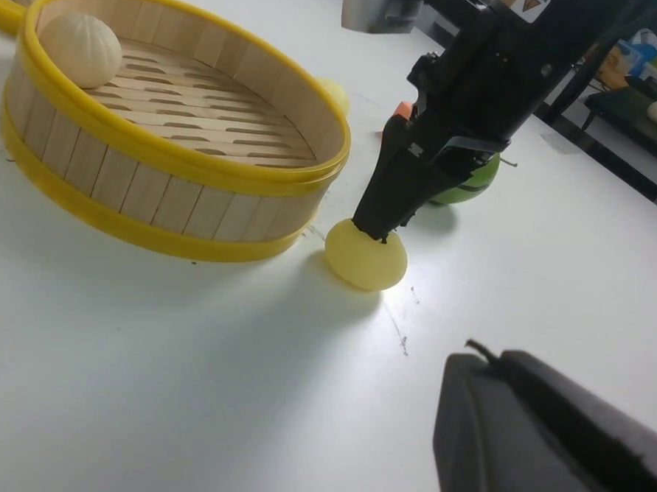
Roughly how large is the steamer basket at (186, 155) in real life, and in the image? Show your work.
True size ≈ 20.0 cm
Opposite edges: (14, 61), (324, 194)
Apparent size = √((324 − 14)² + (194 − 61)²) = 337 px
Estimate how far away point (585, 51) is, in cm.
32.3
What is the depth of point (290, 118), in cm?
51.7
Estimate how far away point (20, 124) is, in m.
0.384
